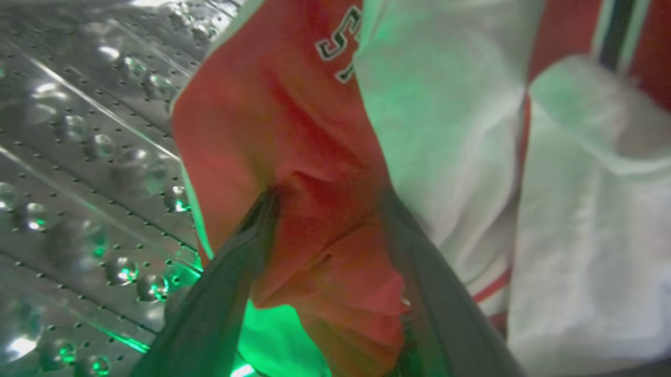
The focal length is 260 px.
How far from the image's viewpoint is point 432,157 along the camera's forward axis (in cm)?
9.8
